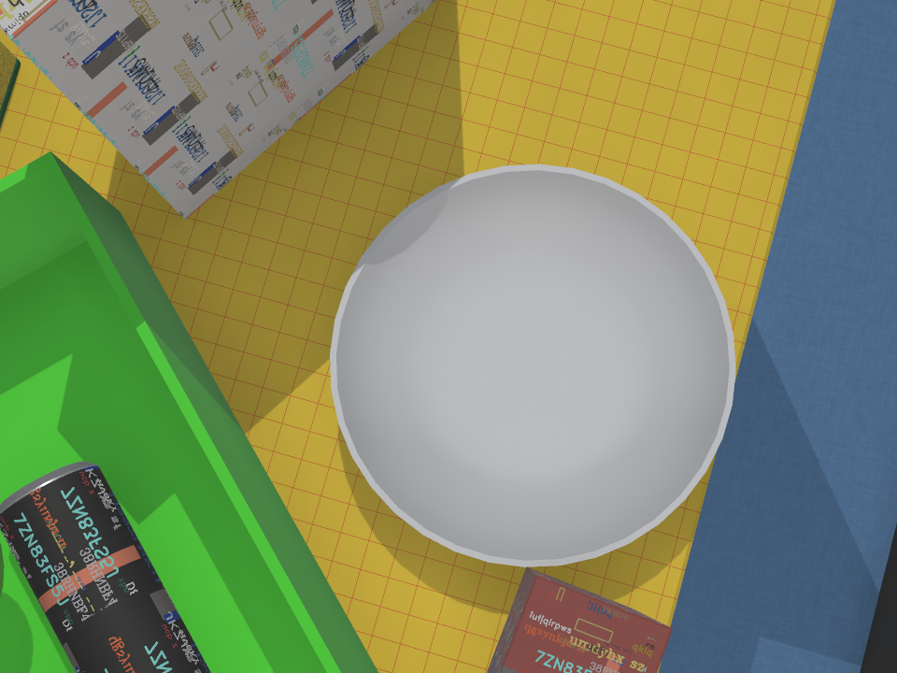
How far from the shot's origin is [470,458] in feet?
2.38

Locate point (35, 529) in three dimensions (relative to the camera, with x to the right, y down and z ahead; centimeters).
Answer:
(-18.8, 8.8, 67.7)

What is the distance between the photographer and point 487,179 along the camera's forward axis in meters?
0.71

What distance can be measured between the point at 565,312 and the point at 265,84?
7.22 inches

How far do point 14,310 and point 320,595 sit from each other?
0.22 meters

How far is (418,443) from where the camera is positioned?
2.361 feet

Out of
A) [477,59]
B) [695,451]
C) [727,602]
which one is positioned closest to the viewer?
[695,451]

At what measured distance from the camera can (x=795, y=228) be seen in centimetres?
166.6

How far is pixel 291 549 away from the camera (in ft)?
2.19

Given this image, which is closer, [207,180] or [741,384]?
[207,180]

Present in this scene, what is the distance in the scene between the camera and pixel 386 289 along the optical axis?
71.9 centimetres

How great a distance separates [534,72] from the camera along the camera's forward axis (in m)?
0.76

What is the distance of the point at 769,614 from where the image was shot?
1.61 m

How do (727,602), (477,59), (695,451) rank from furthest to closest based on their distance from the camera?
(727,602) > (477,59) > (695,451)

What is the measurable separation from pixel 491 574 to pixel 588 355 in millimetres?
117

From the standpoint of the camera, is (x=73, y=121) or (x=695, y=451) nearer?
(x=695, y=451)

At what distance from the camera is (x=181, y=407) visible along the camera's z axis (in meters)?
0.62

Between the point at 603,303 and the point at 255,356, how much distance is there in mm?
174

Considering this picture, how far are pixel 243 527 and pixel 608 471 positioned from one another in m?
0.18

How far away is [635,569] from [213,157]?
283 millimetres

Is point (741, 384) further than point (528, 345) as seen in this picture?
Yes

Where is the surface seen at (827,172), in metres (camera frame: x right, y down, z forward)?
(0.426, -0.184, 1.674)

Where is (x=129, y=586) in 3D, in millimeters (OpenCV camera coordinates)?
(-145, 114, 678)
